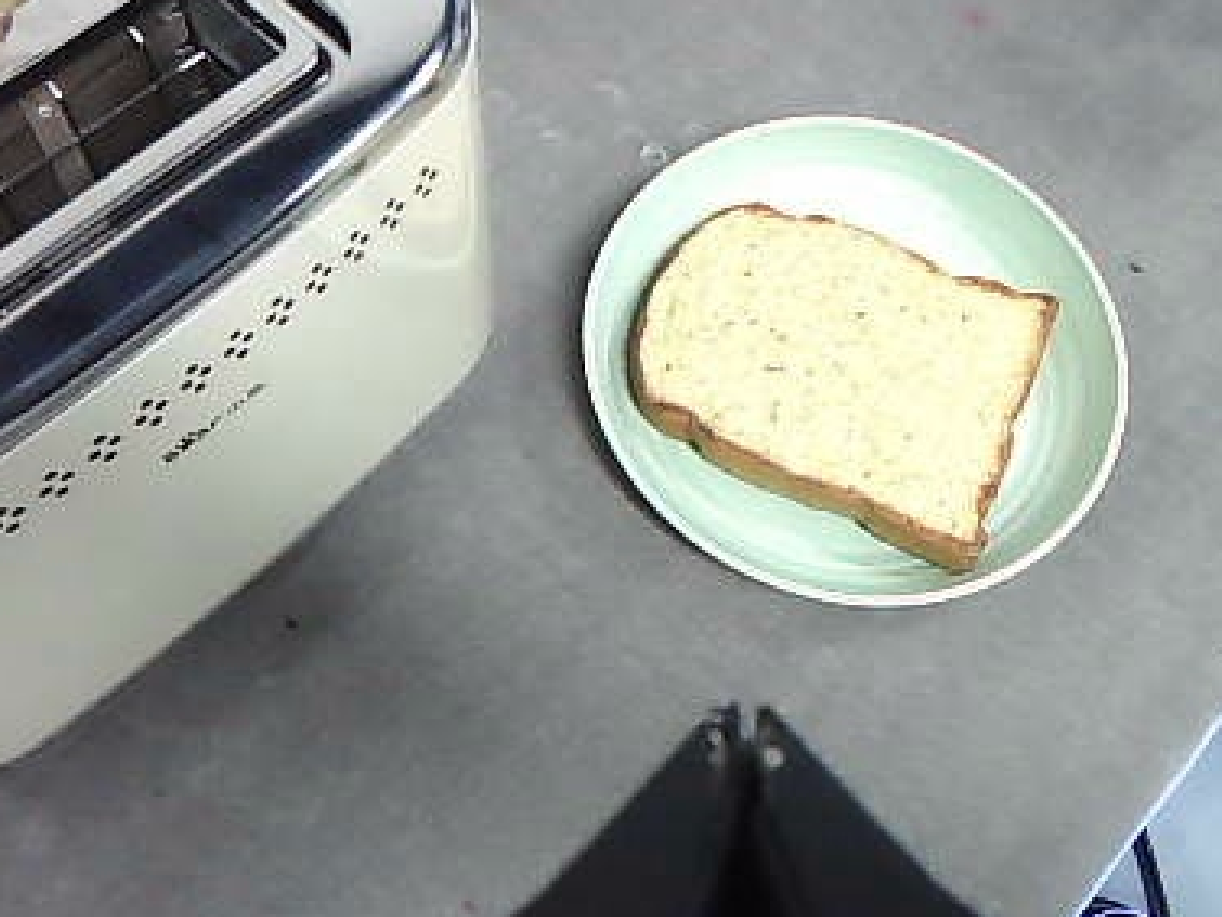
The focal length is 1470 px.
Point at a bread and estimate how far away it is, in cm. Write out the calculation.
Position in the image: (859, 378)
Endpoints: (643, 304), (1013, 438)
Size in pixels = sqrt((1013 - 643)^2 + (438 - 304)^2) = 394 px
Real size ≈ 14.0 cm
Depth = focal length * real size / size in pixels = 1470 * 14.0 / 394 = 52.2 cm
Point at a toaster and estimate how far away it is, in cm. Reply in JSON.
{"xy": [21, 385], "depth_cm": 32.4}
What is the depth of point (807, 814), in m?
0.107
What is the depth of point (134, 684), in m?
0.481
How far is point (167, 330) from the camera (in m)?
0.343
